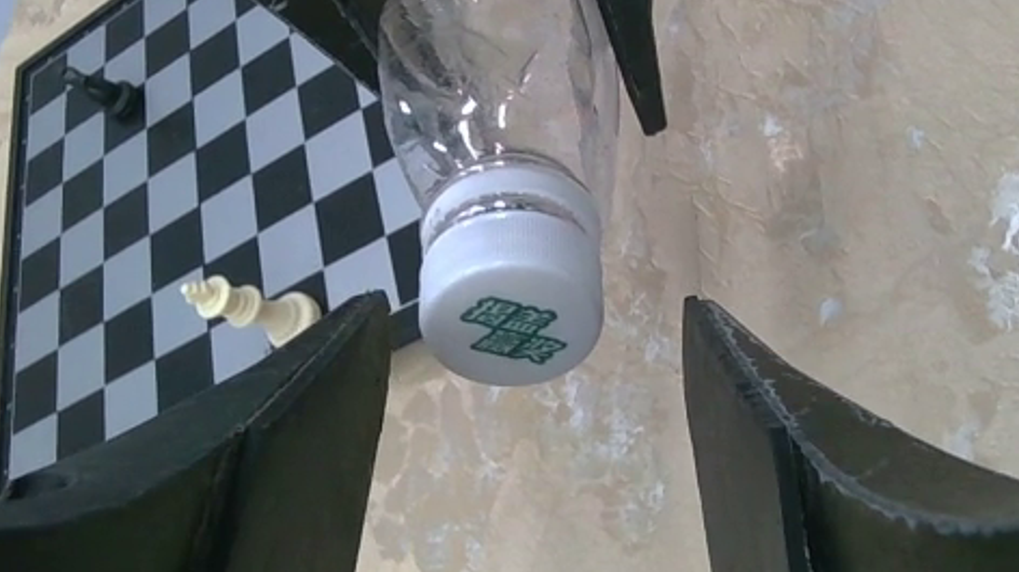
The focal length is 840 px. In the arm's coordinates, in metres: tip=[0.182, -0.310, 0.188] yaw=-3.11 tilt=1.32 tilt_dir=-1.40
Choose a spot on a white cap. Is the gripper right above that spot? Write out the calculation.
White cap: at (510, 275)
Where the gripper would land: (533, 322)
Offset right in the picture ≈ 0.010 m (measured in the arm's xy plane; from this camera angle, the point appears left of the landing spot)
Offset up in the picture ≈ 0.000 m
Picture right, in the arm's axes = (cos(yaw), sin(yaw)) = (cos(-3.11), sin(-3.11)) = (-1.000, -0.032)
Picture up, in the arm's axes = (-sin(yaw), cos(yaw)) = (0.032, -1.000)
Move = offset right × picture right + offset up × picture up = 0.010 × (-1.000, -0.032) + 0.000 × (0.032, -1.000) = (-0.010, 0.000) m
Target = tip + move = (0.182, -0.310) + (-0.010, 0.000) = (0.172, -0.310) m
Distance to move = √((-0.010)² + 0.000²) = 0.010 m
Lined up (within 0.02 m)? 0.010 < 0.02, so yes
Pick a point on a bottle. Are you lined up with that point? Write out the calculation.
Bottle: at (495, 59)
Where the gripper would land: (533, 322)
Offset right in the picture ≈ -0.001 m
Offset up in the picture ≈ 0.046 m
Picture right, in the arm's axes = (cos(yaw), sin(yaw)) = (cos(-3.11), sin(-3.11)) = (-1.000, -0.032)
Picture up, in the arm's axes = (-sin(yaw), cos(yaw)) = (0.032, -1.000)
Move = offset right × picture right + offset up × picture up = -0.001 × (-1.000, -0.032) + 0.046 × (0.032, -1.000) = (0.002, -0.046) m
Target = tip + move = (0.182, -0.310) + (0.002, -0.046) = (0.184, -0.356) m
Distance to move = √(0.002² + (-0.046)²) = 0.046 m
Lined up (within 0.02 m)? 0.046 ≥ 0.02, so no
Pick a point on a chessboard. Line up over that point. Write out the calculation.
Chessboard: at (251, 175)
Where the gripper would land: (533, 322)
Offset right in the picture ≈ -0.251 m
Offset up in the picture ≈ 0.144 m
Picture right, in the arm's axes = (cos(yaw), sin(yaw)) = (cos(-3.11), sin(-3.11)) = (-1.000, -0.032)
Picture up, in the arm's axes = (-sin(yaw), cos(yaw)) = (0.032, -1.000)
Move = offset right × picture right + offset up × picture up = -0.251 × (-1.000, -0.032) + 0.144 × (0.032, -1.000) = (0.256, -0.136) m
Target = tip + move = (0.182, -0.310) + (0.256, -0.136) = (0.438, -0.446) m
Distance to move = √(0.256² + (-0.136)²) = 0.290 m
Lined up before the move (within 0.02 m)? 0.290 ≥ 0.02, so no
